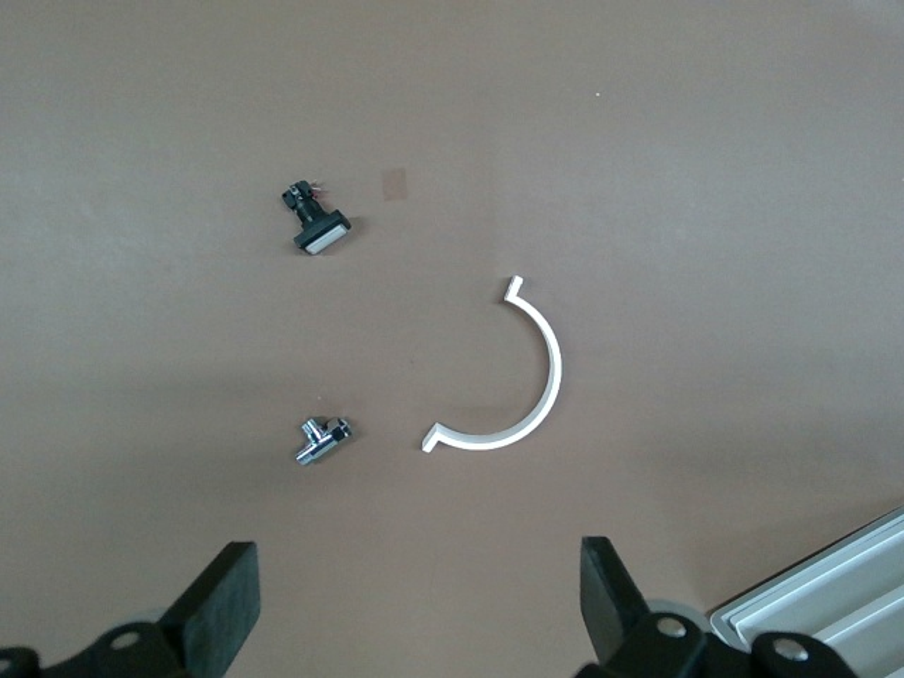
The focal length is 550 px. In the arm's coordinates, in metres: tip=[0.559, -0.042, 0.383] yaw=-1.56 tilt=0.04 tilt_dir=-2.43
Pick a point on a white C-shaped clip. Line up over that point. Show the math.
White C-shaped clip: pixel (441, 434)
Spot straight below the gripper: (435, 360)
Offset right in the image ~ 0.003 m
Offset up in the image ~ -0.071 m
Image right, in the arm's axes = (cos(yaw), sin(yaw)) = (cos(-1.56), sin(-1.56)) = (0.011, -1.000)
Image up, in the arm's axes = (-sin(yaw), cos(yaw)) = (1.000, 0.011)
Move = offset right * image right + offset up * image up = 0.003 * (0.011, -1.000) + (-0.071) * (1.000, 0.011) = (-0.071, -0.004) m
Target = tip + move = (0.559, -0.042) + (-0.071, -0.004) = (0.488, -0.046) m
Distance to move = sqrt((-0.071)**2 + (-0.004)**2) = 0.071 m
Lined up before moving (within 0.02 m)? 0.071 >= 0.02, so no
